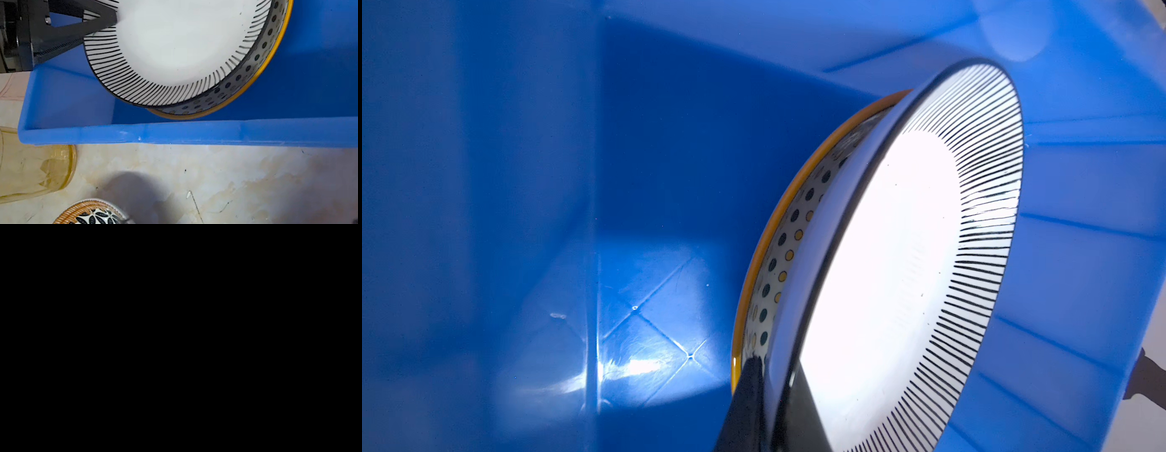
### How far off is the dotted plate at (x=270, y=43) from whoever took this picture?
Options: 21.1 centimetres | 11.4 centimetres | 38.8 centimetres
21.1 centimetres

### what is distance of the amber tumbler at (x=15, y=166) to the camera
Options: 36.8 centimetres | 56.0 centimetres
36.8 centimetres

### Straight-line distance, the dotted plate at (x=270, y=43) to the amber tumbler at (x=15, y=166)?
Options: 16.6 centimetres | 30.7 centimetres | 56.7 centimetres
30.7 centimetres

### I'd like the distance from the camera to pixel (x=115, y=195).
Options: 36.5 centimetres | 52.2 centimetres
36.5 centimetres

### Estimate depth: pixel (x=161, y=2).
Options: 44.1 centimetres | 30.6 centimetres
30.6 centimetres

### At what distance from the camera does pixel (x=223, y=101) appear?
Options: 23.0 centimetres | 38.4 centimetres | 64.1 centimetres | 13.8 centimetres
23.0 centimetres

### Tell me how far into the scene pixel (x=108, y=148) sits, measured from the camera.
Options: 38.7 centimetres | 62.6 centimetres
38.7 centimetres

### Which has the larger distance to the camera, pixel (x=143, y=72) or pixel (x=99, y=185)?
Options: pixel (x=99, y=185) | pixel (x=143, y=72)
pixel (x=99, y=185)

